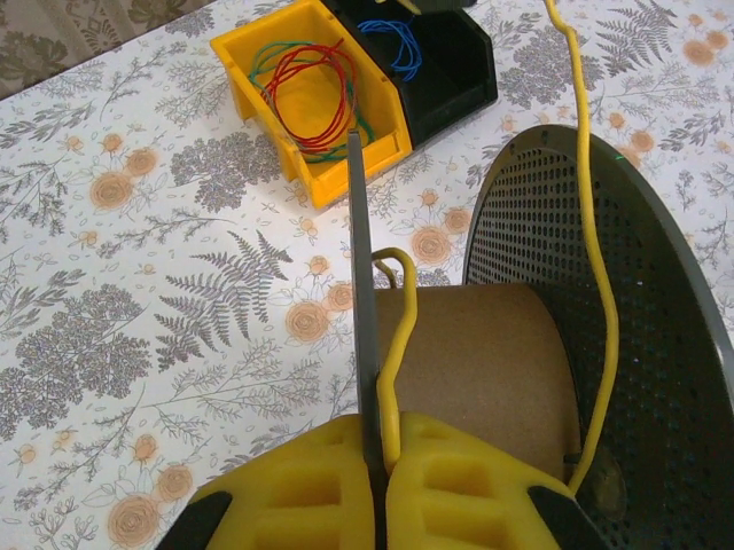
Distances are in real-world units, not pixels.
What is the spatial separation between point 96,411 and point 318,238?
0.251 metres

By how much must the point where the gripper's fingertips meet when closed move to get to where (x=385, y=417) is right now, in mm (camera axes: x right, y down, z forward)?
(1, -11, -21)

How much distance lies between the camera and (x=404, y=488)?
0.207 feet

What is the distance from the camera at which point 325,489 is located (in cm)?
7.1

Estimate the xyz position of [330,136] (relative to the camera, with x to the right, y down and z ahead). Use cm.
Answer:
(-4.2, -14.4, 46.3)

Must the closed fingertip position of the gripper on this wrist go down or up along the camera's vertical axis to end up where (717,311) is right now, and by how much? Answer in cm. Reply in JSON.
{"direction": "up", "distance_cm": 2.8}

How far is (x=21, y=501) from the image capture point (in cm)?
35.9

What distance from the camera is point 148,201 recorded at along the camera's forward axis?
1.462 ft

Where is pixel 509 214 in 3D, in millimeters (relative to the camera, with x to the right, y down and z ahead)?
(52, -23, 167)

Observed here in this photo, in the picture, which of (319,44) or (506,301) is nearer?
(506,301)

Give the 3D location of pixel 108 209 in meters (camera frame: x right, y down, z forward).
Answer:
(-0.260, -0.066, 0.439)

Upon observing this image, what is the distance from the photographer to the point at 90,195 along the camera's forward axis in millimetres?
441

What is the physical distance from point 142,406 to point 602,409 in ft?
1.276

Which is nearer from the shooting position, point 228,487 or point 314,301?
point 228,487

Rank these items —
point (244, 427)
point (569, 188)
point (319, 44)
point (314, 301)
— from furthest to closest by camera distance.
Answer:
point (319, 44) > point (314, 301) > point (244, 427) > point (569, 188)

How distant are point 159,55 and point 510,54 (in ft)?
1.359

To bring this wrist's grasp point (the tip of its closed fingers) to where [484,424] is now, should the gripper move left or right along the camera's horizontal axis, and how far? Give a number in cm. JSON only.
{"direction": "right", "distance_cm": 2.9}

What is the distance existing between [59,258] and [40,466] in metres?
0.184

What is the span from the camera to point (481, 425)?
0.401ft

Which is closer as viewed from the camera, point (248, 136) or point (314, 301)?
point (314, 301)

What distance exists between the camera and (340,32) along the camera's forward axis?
1.421ft

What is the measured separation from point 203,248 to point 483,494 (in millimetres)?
417

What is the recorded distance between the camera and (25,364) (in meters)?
0.389

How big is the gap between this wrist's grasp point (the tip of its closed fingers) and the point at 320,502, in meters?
0.025

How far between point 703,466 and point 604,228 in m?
0.054

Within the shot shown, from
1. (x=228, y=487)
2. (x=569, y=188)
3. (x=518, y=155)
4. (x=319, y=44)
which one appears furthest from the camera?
(x=319, y=44)

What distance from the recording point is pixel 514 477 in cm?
6.6
